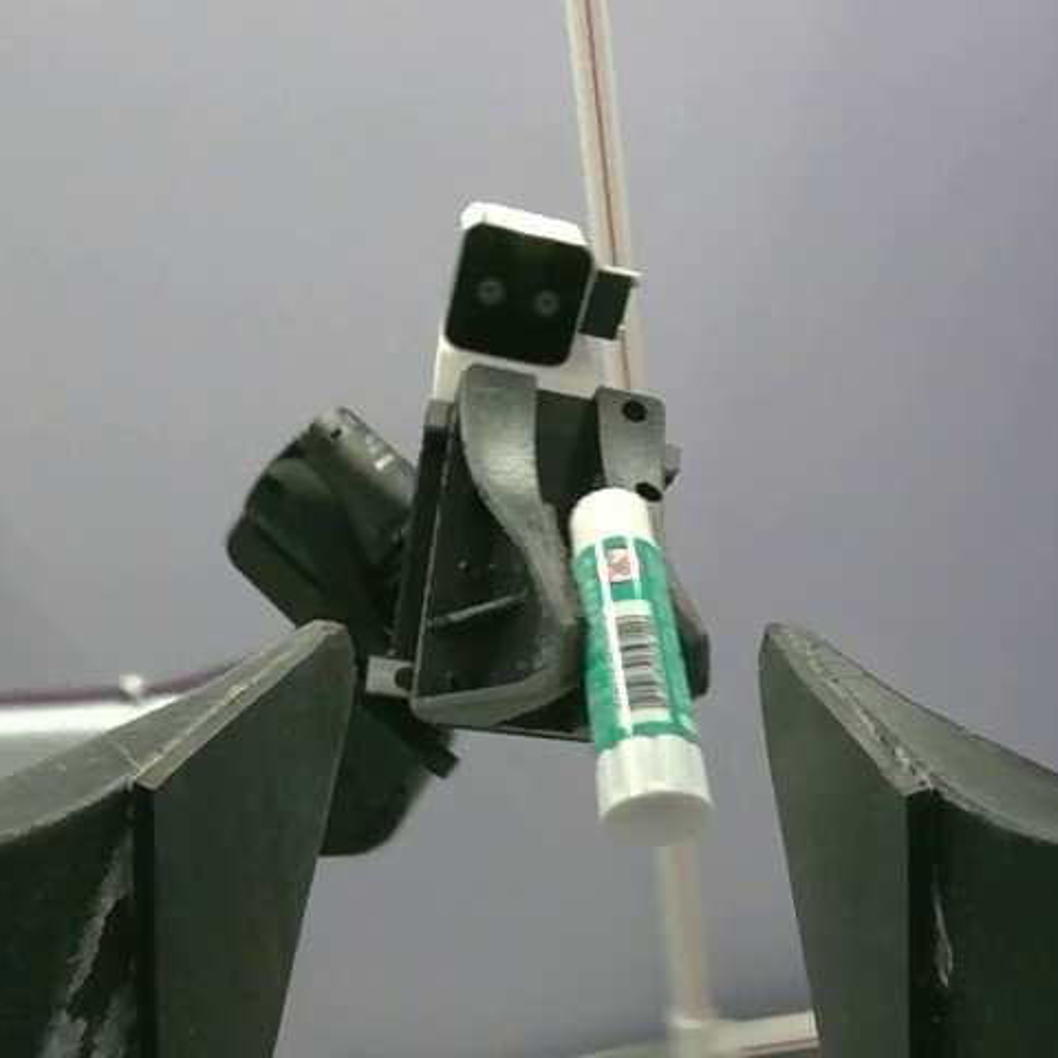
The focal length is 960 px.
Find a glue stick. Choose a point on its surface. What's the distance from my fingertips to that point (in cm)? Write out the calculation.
Where the fingertips would meet: at (557, 645), depth ≈ 14.9 cm
Glue stick: at (644, 739), depth ≈ 16.9 cm
Ahead = object depth - fingertip depth = 16.9 - 14.9 = 2.0 cm
Right of the fingertips ≈ 1.5 cm
Down from the fingertips ≈ 1.9 cm
Distance = √(ahead² + right² + down²) = √(2.0² + 1.5² + 1.9²) = 3.1 cm
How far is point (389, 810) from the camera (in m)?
0.353
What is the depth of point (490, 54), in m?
0.697
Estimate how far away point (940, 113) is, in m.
0.737
